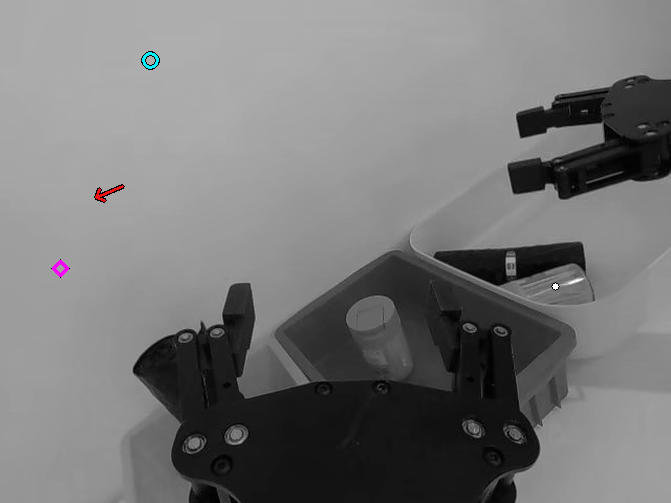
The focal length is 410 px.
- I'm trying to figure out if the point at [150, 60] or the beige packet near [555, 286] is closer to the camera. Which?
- the point at [150, 60]
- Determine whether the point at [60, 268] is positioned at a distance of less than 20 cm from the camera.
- no
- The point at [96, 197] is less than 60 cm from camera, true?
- yes
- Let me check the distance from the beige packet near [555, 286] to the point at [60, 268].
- 45.5 cm
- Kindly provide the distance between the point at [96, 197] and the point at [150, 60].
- 12.6 cm
